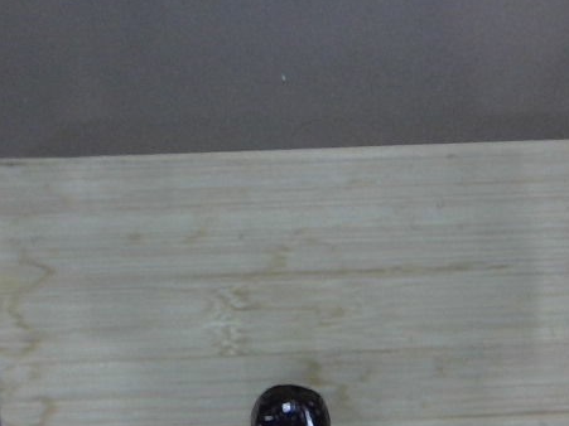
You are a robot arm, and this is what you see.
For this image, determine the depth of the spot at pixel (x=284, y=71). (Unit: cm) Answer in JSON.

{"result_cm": 19.5}

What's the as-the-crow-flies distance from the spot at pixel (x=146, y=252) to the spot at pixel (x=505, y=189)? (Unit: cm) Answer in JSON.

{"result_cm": 11.6}

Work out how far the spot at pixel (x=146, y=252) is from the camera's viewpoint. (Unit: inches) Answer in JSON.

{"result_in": 7.4}

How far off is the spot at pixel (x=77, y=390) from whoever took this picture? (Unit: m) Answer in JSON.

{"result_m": 0.192}

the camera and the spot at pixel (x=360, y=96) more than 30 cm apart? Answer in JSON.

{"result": false}

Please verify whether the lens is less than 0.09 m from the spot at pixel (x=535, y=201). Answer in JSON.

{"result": false}

